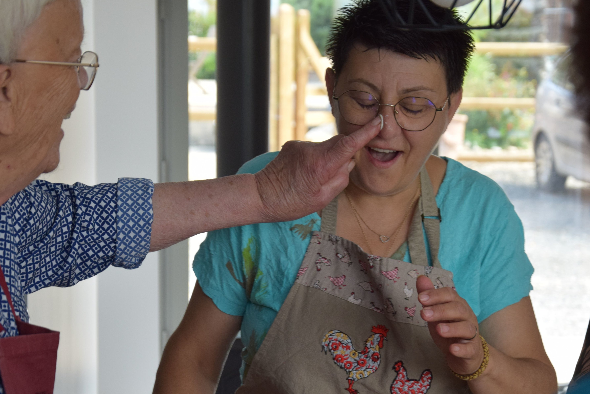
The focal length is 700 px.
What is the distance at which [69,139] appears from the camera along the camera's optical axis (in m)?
2.49

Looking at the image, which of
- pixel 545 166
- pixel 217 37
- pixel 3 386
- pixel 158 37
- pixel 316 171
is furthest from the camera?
pixel 545 166

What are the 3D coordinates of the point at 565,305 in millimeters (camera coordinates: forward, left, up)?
(3782, -1434, -576)

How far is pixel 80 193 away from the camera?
56.1 inches

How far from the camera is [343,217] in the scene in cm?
159

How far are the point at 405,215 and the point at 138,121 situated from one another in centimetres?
150

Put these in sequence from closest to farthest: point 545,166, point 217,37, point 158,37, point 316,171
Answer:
point 316,171
point 217,37
point 158,37
point 545,166

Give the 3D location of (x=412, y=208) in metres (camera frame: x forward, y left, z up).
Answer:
(1.59, -0.26, -0.02)

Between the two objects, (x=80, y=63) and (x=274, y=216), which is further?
(x=274, y=216)

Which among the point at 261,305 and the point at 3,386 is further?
the point at 261,305

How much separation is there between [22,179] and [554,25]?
9.06ft

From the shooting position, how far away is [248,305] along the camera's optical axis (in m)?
1.55

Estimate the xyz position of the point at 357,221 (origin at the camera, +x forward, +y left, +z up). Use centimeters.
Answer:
(158, -14, -5)

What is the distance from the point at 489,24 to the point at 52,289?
1802 mm

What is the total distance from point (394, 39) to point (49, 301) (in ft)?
5.07

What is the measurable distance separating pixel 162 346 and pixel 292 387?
1.71 m

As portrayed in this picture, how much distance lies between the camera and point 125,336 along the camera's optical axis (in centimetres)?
292

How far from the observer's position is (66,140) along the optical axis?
2469 mm

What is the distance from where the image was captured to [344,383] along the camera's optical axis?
141cm

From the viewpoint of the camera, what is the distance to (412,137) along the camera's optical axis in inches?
58.7

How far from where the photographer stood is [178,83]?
9.97ft

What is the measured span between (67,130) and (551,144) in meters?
2.21
